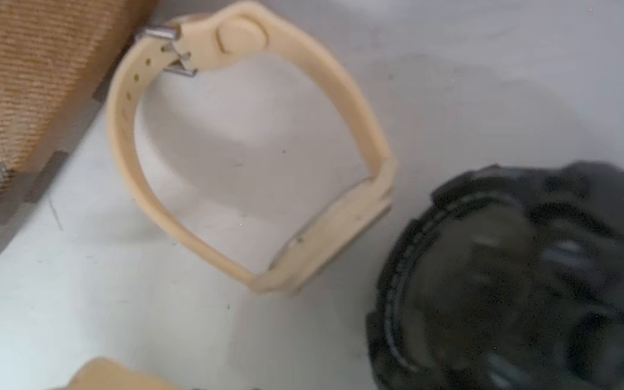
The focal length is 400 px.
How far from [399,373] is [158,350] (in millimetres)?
65

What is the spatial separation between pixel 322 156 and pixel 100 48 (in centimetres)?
6.4

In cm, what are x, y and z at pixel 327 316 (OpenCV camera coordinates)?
(0.3, 3.1, 11.3)

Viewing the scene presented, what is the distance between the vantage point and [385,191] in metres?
0.087

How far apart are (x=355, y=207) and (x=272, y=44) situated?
5.0 centimetres

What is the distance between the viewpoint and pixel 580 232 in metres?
0.073

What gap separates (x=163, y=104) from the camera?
0.110 metres

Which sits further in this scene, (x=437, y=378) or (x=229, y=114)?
(x=229, y=114)

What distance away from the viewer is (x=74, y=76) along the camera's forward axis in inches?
3.26

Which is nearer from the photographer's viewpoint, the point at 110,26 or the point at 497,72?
the point at 110,26

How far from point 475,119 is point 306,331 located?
0.070m

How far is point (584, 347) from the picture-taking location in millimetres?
67

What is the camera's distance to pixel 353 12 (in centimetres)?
11.8

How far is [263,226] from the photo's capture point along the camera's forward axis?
0.112m

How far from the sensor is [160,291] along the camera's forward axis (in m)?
0.108

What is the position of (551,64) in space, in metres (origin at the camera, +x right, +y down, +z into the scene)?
(0.061, -0.033, 0.122)

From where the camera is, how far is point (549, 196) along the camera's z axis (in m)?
0.077

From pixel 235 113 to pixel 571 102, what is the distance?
3.48 inches

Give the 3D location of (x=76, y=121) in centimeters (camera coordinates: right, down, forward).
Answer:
(-6.3, -1.8, 9.5)

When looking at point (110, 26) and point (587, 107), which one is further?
point (587, 107)

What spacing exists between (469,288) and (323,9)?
0.079 m
